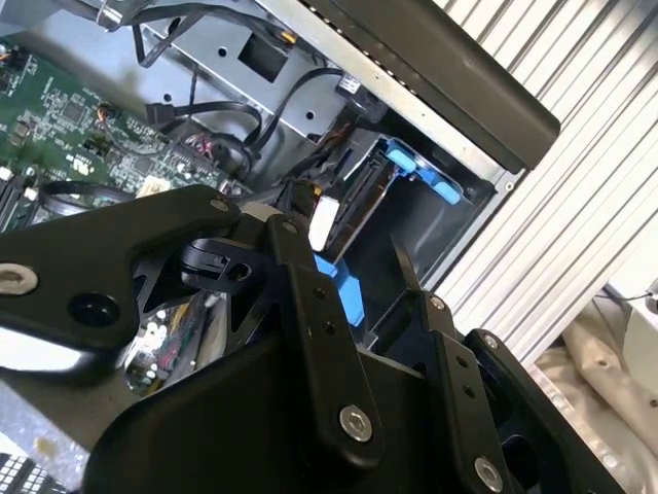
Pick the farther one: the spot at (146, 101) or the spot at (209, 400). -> spot at (146, 101)
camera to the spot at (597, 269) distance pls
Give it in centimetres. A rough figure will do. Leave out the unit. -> 45
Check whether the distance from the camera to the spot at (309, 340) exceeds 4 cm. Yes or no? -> yes
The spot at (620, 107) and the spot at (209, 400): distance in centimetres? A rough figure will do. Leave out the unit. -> 46
